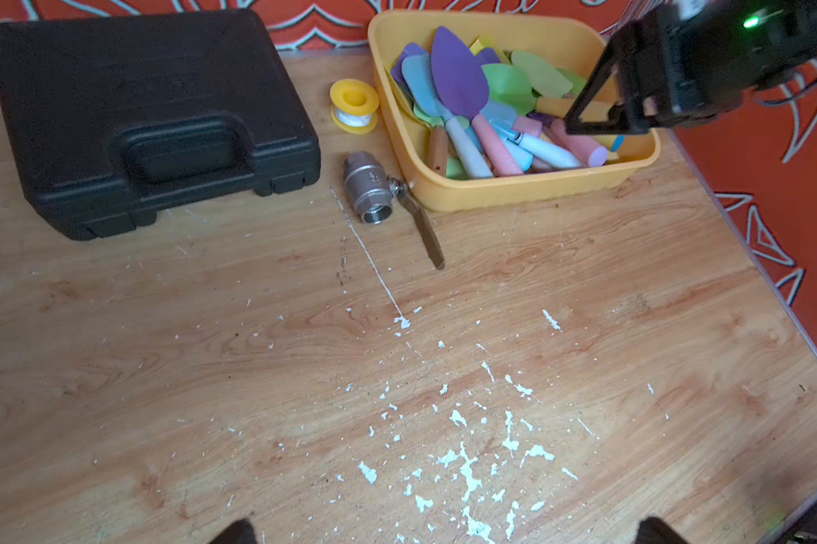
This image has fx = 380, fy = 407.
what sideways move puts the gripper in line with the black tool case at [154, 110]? Left by 25.8 centimeters.
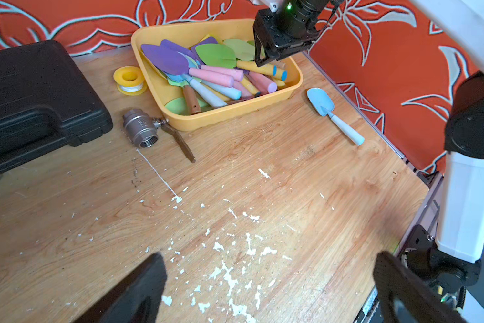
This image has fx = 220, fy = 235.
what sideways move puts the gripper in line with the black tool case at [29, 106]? Left by 36.5 centimeters.
